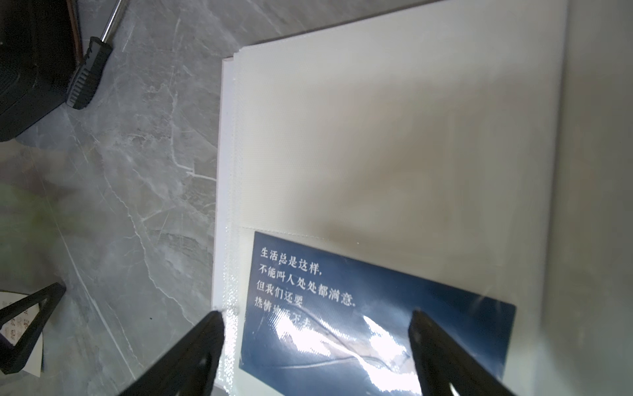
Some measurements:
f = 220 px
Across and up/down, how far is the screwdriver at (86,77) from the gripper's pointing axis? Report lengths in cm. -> You'd move 23 cm to the left and 9 cm up.
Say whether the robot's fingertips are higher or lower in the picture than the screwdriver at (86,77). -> The robot's fingertips are lower in the picture.
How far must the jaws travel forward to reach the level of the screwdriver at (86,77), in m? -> 0.19 m from the fingertips.
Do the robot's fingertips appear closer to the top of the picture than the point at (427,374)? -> Yes.
